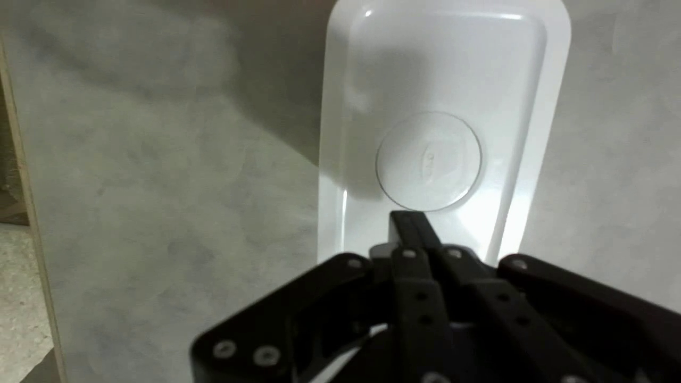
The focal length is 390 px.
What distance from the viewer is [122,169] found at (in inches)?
14.36

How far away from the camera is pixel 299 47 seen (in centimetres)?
32.2

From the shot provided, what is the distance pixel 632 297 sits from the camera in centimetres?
10.6

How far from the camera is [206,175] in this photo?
0.36 metres

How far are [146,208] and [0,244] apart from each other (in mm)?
1333

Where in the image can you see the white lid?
[449,92]

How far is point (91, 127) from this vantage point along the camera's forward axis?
1.151ft

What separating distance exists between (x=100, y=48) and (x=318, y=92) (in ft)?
0.61

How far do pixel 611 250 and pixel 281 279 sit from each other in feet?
1.08

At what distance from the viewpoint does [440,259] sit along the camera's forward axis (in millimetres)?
125

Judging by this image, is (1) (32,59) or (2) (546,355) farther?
(1) (32,59)

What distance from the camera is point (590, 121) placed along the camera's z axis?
338 mm

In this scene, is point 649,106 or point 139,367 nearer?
point 649,106

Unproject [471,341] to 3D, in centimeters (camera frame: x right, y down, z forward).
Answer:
(3.0, 3.4, 9.1)

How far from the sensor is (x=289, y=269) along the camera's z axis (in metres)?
0.40

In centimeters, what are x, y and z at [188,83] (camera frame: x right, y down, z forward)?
(-13.2, -9.5, 33.5)

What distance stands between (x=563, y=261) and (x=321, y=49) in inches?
12.12

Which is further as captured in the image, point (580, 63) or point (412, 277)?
point (580, 63)
